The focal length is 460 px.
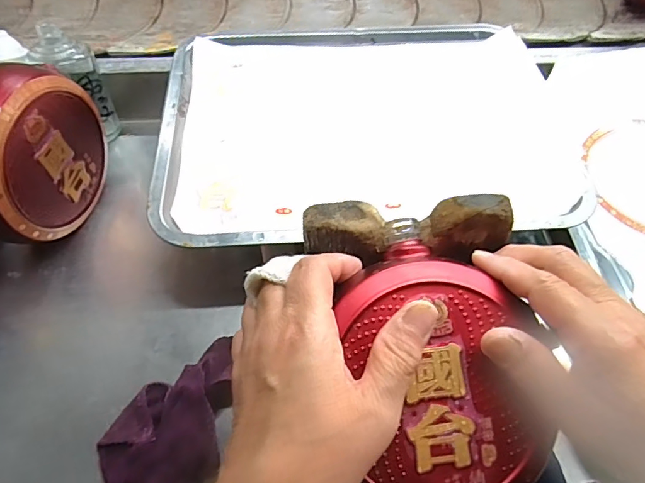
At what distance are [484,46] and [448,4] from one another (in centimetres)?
13.3

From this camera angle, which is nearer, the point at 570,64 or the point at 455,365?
the point at 455,365

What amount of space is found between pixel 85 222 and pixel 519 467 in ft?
1.299

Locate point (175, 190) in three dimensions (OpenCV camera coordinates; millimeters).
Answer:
(-117, -41, 369)

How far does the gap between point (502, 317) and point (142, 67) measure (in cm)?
43.1

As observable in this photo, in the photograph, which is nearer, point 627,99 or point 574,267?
point 574,267

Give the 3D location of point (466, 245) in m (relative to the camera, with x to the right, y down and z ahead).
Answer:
(0.087, 0.002, 0.274)

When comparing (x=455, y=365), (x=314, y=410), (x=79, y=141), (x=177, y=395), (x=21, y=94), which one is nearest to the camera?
(x=314, y=410)

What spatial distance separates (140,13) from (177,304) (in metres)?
0.369

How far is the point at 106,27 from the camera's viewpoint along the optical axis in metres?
0.530

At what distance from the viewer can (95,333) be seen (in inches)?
14.62

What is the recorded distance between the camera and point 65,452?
32.9 centimetres

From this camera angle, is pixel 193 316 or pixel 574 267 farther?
pixel 193 316

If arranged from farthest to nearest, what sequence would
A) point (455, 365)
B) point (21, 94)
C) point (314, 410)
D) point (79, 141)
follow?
point (79, 141)
point (21, 94)
point (455, 365)
point (314, 410)

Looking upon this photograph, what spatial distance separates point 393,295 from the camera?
23.6 centimetres

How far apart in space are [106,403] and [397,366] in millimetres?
247

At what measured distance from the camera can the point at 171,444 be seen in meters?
0.296

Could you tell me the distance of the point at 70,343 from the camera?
0.368 metres

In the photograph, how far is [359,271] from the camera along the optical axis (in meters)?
0.267

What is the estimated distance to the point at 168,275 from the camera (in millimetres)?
399

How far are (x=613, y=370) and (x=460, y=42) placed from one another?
1.256 feet

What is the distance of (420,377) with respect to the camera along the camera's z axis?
0.229m

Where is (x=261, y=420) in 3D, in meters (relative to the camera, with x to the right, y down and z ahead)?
(-0.026, 0.077, 0.199)
